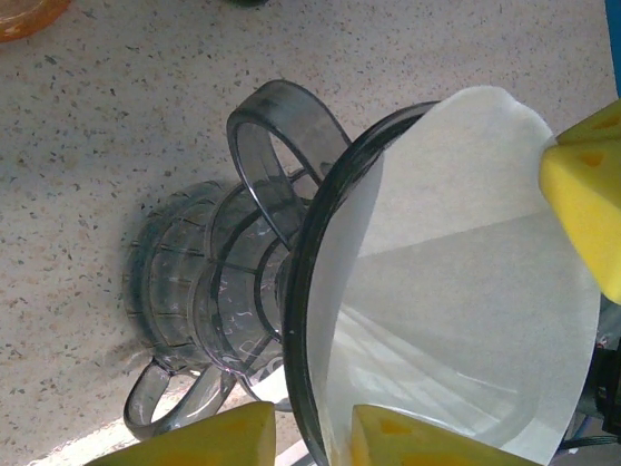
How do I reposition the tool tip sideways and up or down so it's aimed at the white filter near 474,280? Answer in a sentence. That's 4.6 cm right and 1.4 cm up.
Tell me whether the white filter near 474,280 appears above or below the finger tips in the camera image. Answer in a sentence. In the camera image, the white filter near 474,280 is above the finger tips.
